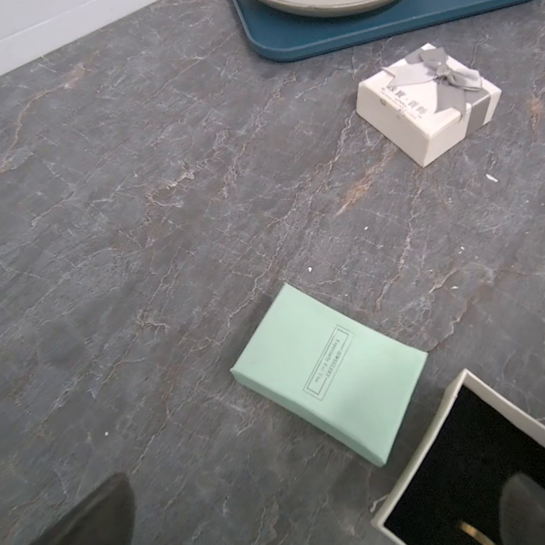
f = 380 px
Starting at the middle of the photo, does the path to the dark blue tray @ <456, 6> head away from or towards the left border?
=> Away from
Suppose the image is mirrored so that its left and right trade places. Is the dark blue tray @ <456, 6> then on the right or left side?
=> Left
